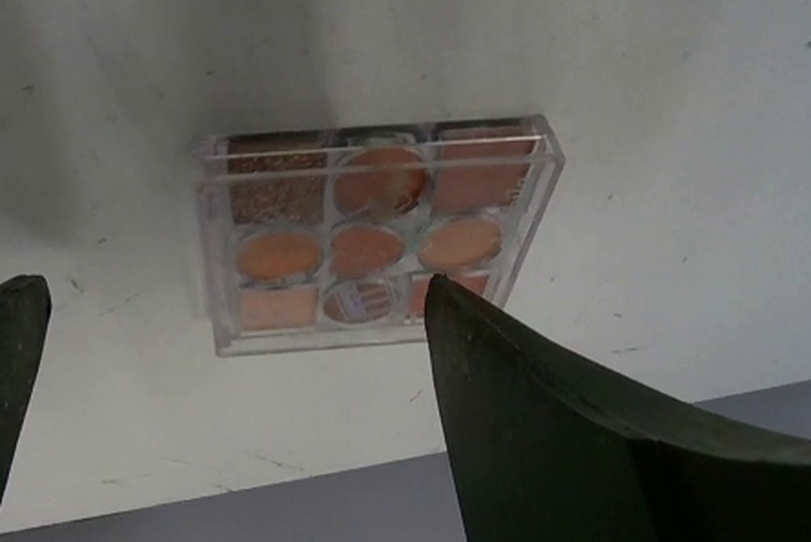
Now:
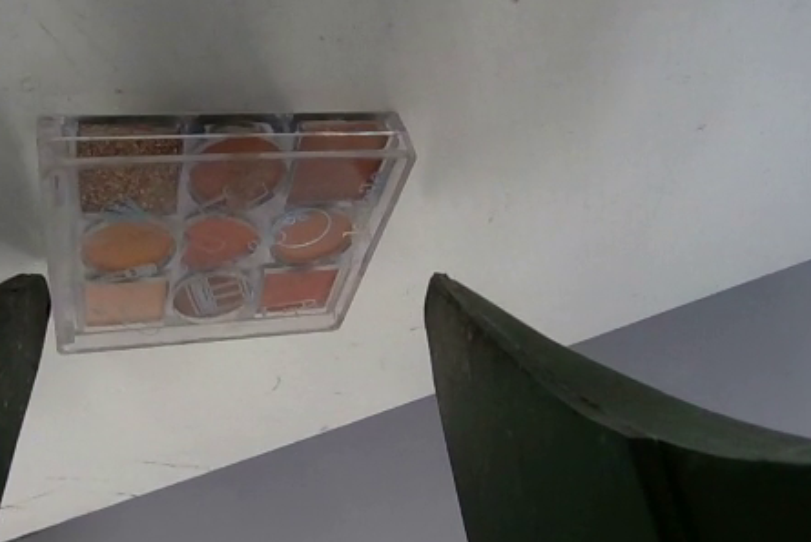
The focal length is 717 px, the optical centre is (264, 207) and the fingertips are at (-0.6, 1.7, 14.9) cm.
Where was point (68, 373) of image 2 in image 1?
[221, 373]
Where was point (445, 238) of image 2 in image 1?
[607, 244]
